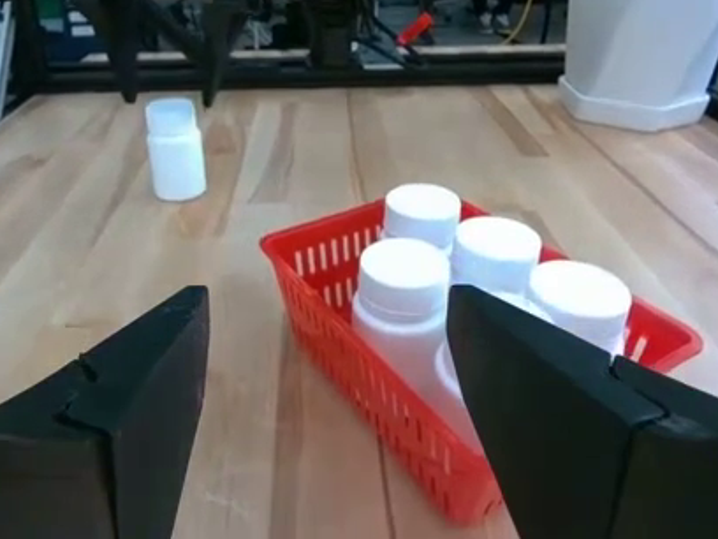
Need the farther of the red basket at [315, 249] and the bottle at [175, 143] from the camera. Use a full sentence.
For the red basket at [315, 249] versus the bottle at [175, 143], the deeper object is the bottle.
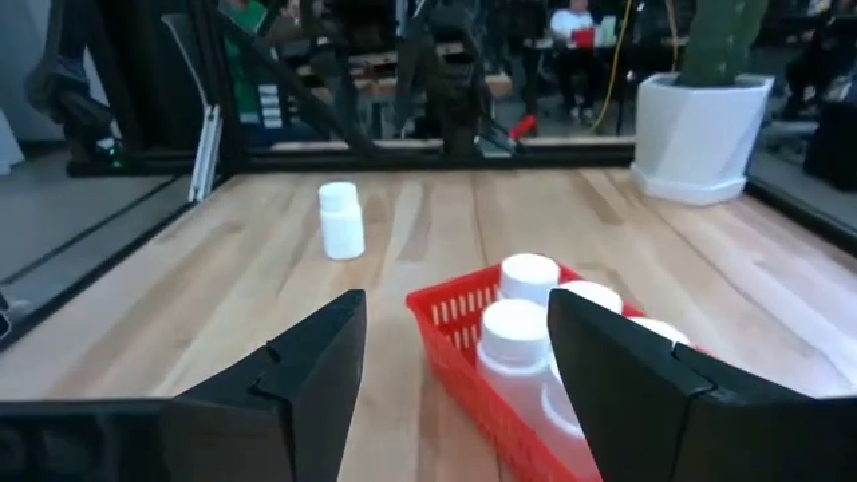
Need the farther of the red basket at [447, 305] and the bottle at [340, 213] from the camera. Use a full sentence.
For the red basket at [447, 305] versus the bottle at [340, 213], the deeper object is the bottle.
